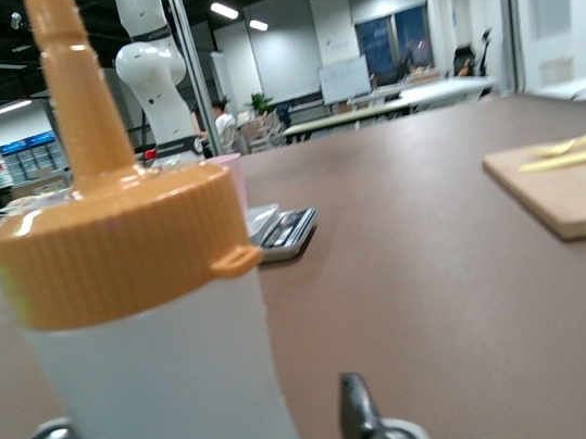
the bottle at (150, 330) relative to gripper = Left: 12 mm, up: 52 mm, back: 83 mm
